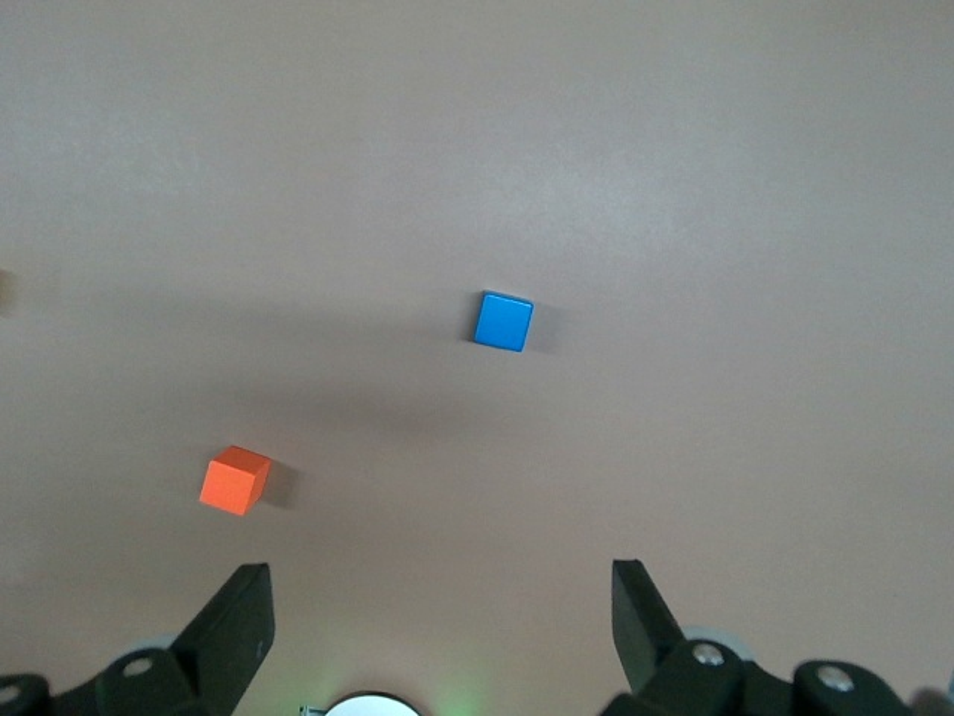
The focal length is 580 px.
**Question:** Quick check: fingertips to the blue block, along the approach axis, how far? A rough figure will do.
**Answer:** 42 centimeters

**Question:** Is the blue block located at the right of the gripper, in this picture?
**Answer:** yep

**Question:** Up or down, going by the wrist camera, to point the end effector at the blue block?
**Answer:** up

